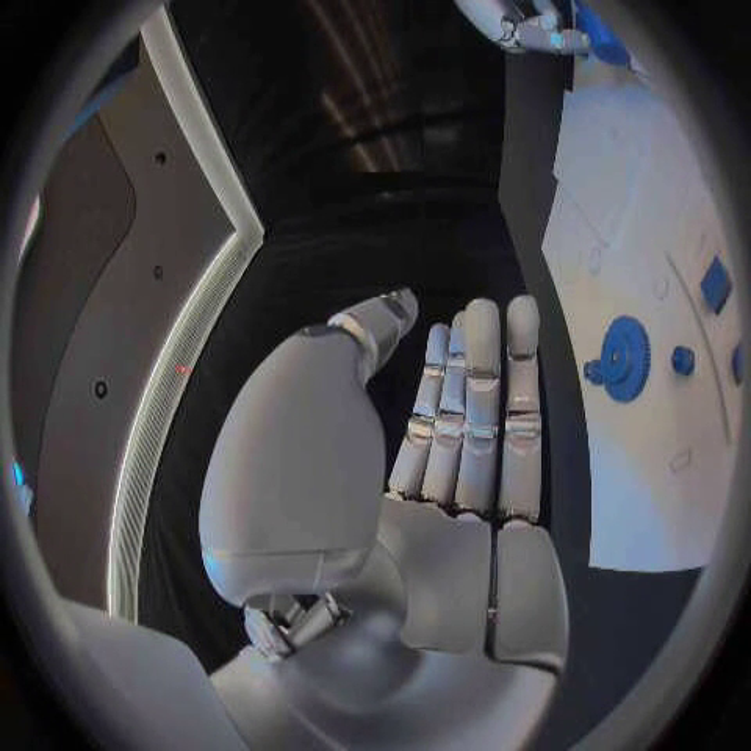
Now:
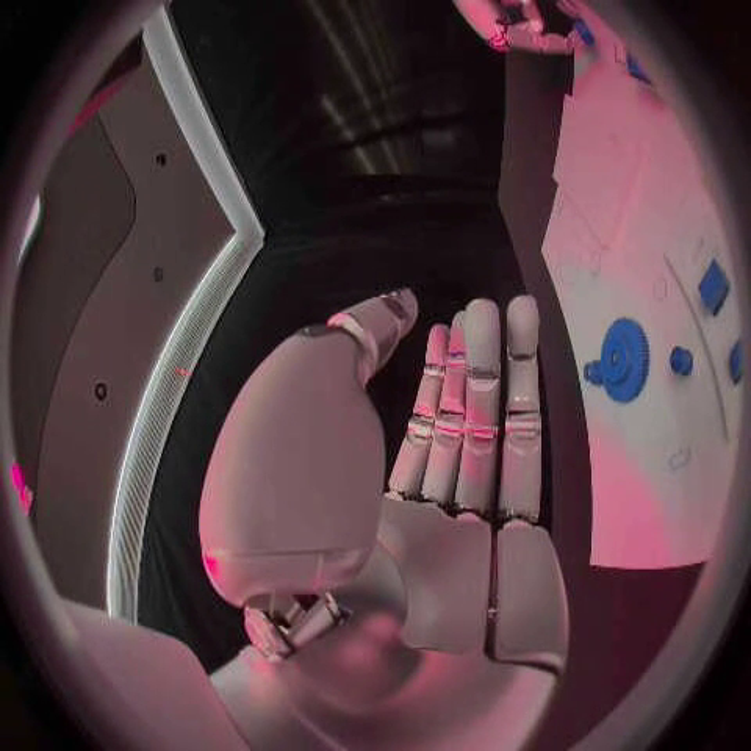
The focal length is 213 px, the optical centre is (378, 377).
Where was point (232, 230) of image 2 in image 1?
[232, 228]
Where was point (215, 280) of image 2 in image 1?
[215, 279]
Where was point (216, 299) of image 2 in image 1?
[216, 298]
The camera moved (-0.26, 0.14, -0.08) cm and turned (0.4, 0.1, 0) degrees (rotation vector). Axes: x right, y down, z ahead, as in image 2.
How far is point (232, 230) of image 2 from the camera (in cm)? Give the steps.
Match in image 1: (232, 228)
Lens distortion: too large to triangulate
Depth ~ 118.9 cm
